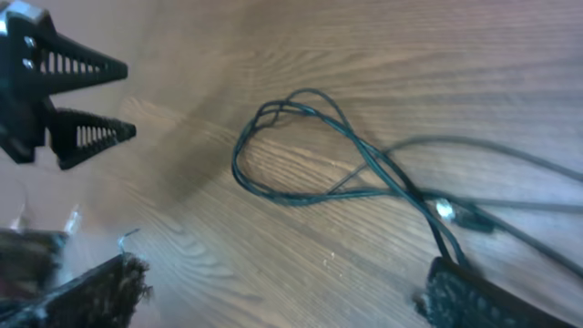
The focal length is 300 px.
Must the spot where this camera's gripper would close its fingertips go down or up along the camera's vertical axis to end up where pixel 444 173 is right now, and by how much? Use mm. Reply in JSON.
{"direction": "up", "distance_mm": 26}

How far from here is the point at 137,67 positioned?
2.406 ft

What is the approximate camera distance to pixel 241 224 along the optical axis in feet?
1.180

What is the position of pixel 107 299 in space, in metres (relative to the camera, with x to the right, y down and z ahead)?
(-0.046, 0.035, 0.074)

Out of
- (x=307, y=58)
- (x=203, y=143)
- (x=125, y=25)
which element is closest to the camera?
(x=307, y=58)

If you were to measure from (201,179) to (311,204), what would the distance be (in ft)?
0.664

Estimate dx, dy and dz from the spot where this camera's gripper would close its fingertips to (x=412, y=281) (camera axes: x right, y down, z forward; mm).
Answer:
(95, 57, 131)

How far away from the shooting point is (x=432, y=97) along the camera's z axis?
0.829 feet

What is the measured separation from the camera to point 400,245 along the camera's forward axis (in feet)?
0.783

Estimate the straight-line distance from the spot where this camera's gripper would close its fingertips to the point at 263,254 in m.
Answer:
0.243

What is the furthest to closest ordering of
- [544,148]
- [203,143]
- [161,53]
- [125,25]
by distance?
[125,25] → [161,53] → [203,143] → [544,148]

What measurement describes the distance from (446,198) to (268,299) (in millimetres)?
200

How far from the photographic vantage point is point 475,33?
0.797ft

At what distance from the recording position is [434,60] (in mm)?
260

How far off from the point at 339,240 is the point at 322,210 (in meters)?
0.034

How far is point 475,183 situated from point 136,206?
544 mm

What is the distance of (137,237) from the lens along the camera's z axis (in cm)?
51.8

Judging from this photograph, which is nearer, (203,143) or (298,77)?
(298,77)

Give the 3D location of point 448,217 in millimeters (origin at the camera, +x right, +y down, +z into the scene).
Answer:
(120, 41, 222)

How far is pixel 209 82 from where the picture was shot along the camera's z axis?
0.494 metres

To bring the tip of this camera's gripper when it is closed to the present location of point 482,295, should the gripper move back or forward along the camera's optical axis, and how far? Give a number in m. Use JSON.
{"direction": "back", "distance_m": 0.025}

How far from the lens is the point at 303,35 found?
376 millimetres

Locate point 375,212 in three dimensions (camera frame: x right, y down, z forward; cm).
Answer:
(7.6, 4.4, 25.9)

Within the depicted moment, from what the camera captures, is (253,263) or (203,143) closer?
(253,263)

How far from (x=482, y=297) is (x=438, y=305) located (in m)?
0.022

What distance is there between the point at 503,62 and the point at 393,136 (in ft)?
0.321
